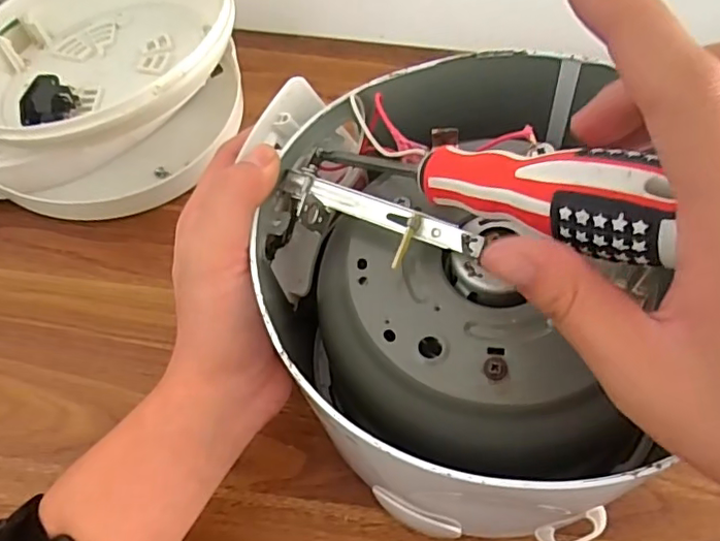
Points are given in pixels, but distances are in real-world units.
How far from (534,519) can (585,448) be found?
0.104 meters

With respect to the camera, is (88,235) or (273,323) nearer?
(273,323)

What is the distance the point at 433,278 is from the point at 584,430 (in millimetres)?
87

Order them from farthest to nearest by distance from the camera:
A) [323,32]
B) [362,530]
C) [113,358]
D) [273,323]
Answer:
[323,32], [113,358], [362,530], [273,323]

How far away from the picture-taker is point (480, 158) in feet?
0.751

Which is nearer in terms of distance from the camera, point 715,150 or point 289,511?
point 715,150

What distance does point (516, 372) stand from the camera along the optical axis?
0.782 ft

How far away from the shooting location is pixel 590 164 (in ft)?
0.627

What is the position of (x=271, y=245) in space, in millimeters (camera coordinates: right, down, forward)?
(-45, -13, 302)

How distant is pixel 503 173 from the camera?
0.713 feet

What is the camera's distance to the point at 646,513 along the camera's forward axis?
0.332 m

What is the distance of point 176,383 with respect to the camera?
25.9 cm

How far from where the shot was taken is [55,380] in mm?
370

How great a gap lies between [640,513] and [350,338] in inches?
8.01

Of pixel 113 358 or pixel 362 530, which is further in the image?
pixel 113 358

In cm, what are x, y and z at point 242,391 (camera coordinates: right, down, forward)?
(-5.3, 5.4, 26.7)

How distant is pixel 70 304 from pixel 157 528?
19.8cm

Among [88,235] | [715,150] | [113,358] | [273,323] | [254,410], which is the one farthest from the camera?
[88,235]

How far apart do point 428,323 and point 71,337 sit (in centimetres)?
25.5

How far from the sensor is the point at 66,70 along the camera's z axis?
0.451m

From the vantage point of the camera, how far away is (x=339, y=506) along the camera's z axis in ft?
1.106

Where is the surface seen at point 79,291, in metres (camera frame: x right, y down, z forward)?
(-0.191, 0.014, 0.405)

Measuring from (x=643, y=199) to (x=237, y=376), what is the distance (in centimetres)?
17.6
